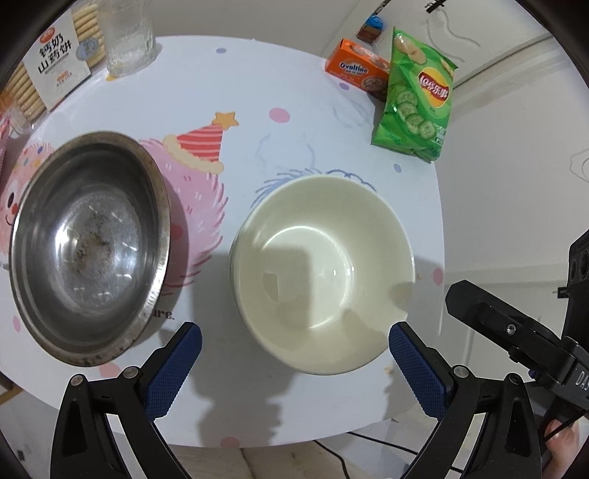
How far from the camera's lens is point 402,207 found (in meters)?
0.265

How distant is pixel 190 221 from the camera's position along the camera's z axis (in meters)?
0.181

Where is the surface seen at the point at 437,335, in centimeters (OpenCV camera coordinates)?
(20.8, 11.3, 27.3)

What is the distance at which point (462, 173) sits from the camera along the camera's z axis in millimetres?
830

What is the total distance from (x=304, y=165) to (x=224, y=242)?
11.4 cm

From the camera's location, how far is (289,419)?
193 millimetres

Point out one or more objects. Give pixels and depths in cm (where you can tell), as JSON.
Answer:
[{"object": "steel bowl", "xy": [88, 251]}, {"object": "chip bag", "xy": [418, 100], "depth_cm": 20.0}, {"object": "stacked bowls", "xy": [324, 273], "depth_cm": 16.3}, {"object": "table", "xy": [280, 74], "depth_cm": 22.6}]

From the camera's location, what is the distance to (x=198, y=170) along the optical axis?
0.612 ft

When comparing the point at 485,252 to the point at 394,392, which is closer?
the point at 394,392

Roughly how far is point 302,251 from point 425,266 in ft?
0.668

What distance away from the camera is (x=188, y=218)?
0.181 meters

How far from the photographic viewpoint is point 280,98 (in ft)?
0.729

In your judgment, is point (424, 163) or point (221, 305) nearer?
point (221, 305)

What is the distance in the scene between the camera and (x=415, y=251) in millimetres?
265

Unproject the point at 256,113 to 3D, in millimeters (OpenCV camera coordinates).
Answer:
(-44, -162, 210)

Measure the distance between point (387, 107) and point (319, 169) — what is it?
0.439 ft

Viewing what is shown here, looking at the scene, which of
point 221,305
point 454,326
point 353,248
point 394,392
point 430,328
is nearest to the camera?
point 353,248

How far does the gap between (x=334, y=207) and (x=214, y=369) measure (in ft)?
0.550
